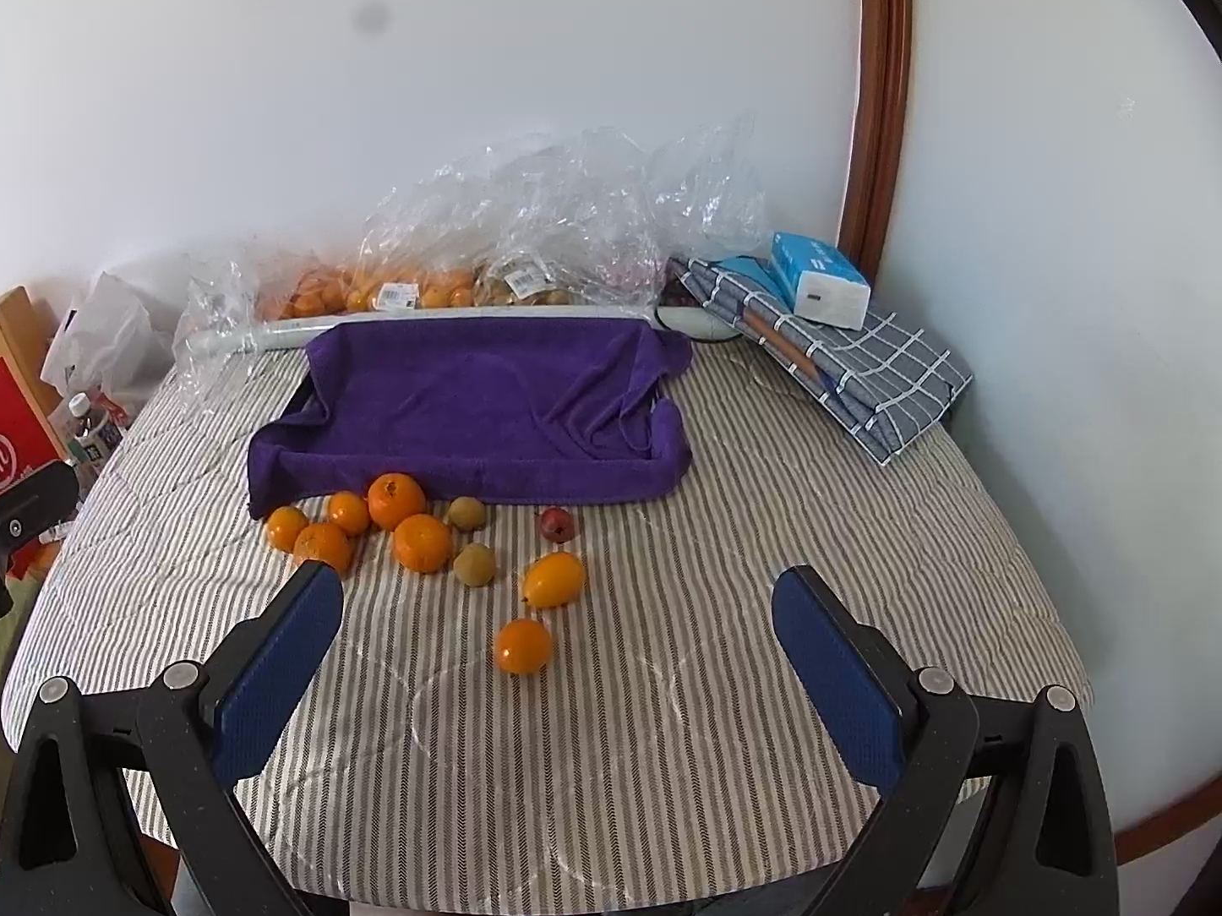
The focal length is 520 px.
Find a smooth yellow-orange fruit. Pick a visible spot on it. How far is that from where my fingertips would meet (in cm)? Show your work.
Where the fingertips would meet: pixel (559, 560), depth ≈ 12.9 cm
Smooth yellow-orange fruit: pixel (553, 581), depth ≈ 30.6 cm
Forward = object depth − fingertip depth = 30.6 − 12.9 = 17.7 cm
Right of the fingertips ≈ -0.3 cm
Down from the fingertips ≈ 6.3 cm
Total distance = √(forward² + right² + down²) = √(17.7² + (-0.3)² + 6.3²) = 18.8 cm
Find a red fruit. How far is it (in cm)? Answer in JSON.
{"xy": [553, 524], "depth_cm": 34.7}
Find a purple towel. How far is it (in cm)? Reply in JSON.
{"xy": [501, 410], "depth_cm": 46.0}
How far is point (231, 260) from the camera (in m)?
0.46
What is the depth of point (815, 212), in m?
0.66
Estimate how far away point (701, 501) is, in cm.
38.0
